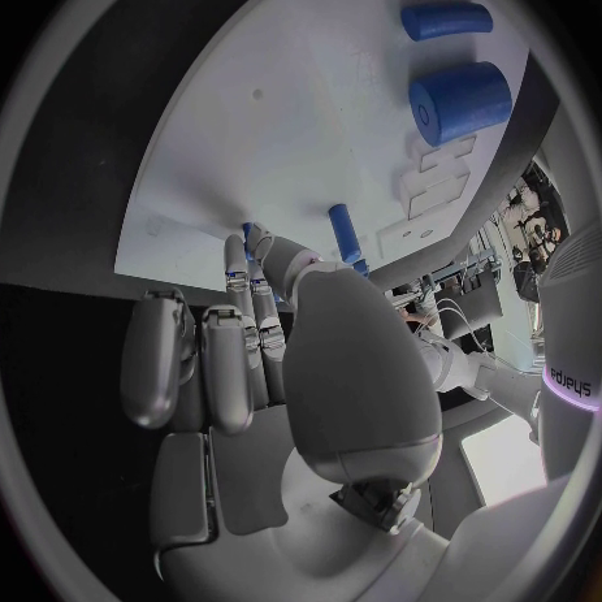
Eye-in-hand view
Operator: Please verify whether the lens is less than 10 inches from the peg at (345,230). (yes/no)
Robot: Yes
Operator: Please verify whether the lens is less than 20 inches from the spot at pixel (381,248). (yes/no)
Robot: Yes
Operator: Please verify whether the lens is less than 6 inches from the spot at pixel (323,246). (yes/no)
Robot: No
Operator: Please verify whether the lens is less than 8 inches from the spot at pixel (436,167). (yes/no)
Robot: Yes
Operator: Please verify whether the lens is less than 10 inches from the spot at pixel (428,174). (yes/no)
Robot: Yes
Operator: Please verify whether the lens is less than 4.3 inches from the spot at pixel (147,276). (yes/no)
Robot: No
